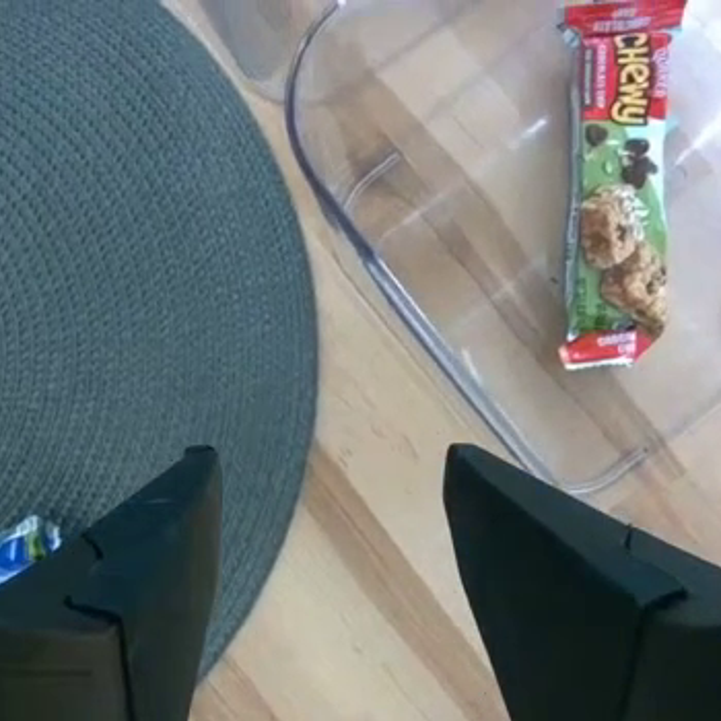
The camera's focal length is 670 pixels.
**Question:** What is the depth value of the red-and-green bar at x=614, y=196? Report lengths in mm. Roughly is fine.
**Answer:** 225

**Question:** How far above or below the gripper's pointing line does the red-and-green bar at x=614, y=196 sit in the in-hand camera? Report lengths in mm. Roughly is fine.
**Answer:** up 32

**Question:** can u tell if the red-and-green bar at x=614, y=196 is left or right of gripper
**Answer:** right

